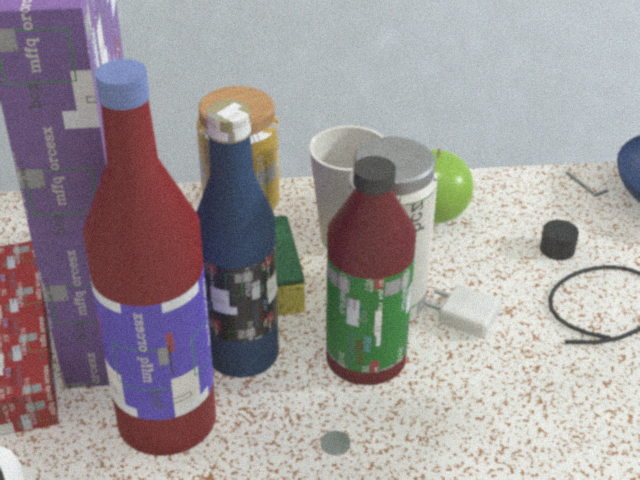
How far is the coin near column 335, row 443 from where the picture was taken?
760 mm.

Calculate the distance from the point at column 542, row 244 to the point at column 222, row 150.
368 mm.

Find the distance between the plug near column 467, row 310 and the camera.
852 mm.

